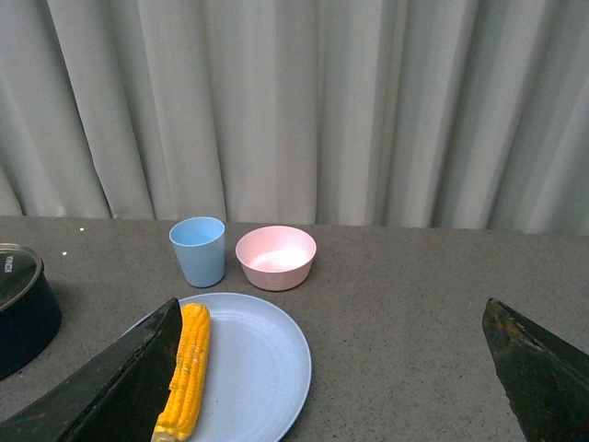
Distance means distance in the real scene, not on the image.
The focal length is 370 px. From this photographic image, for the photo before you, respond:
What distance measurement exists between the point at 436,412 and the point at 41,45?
0.736 metres

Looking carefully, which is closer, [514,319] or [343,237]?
[514,319]

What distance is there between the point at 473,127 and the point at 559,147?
13.3cm

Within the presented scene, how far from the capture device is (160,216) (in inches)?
28.72

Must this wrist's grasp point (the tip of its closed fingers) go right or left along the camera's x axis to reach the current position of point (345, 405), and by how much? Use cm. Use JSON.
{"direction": "right", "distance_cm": 4.4}

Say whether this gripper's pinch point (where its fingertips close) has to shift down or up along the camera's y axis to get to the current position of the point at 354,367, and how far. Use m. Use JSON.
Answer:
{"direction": "down", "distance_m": 0.139}

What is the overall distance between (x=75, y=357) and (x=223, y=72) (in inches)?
17.79

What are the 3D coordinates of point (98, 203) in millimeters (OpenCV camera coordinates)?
(-384, -42, 711)

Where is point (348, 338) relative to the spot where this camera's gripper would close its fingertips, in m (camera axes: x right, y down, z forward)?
(0.058, 0.117, 0.353)

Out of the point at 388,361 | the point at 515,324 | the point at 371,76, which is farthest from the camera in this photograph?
the point at 371,76

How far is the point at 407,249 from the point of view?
622mm

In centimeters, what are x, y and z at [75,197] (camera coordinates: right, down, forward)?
(-42.6, -5.4, 70.4)

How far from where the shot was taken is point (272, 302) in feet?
1.679

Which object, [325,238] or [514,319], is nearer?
[514,319]

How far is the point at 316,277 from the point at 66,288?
1.229ft

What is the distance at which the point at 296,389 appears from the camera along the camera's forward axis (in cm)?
37.5

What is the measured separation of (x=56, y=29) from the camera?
533 mm

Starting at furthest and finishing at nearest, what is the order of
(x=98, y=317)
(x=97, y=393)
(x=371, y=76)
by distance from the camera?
(x=371, y=76), (x=98, y=317), (x=97, y=393)

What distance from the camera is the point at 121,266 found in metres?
0.587

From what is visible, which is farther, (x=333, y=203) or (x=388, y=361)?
(x=333, y=203)

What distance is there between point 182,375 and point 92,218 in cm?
49.4

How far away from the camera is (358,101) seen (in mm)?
588

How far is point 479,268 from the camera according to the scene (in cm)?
57.4

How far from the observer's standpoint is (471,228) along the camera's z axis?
26.75 inches

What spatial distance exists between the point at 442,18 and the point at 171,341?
597 millimetres

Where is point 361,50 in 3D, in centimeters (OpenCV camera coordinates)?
(9.9, -26.4, 54.8)

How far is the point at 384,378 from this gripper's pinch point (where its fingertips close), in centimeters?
34.8
